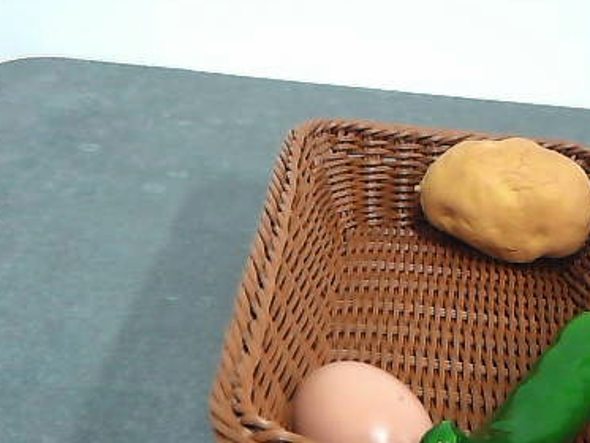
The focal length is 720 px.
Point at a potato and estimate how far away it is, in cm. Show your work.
Location: (506, 196)
Endpoints: (435, 160), (587, 235)
Size in the image = √((587 - 435)² + (235 - 160)²) = 169 px
True size ≈ 9.1 cm
Depth = focal length × true size / size in the image = 720 × 9.1 / 169 = 38.8 cm
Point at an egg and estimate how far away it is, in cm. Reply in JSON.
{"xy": [361, 410], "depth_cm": 24.2}
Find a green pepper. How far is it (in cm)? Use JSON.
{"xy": [543, 396], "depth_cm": 27.3}
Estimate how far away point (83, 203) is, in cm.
44.7
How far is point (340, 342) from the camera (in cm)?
33.6
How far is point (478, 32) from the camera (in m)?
0.674
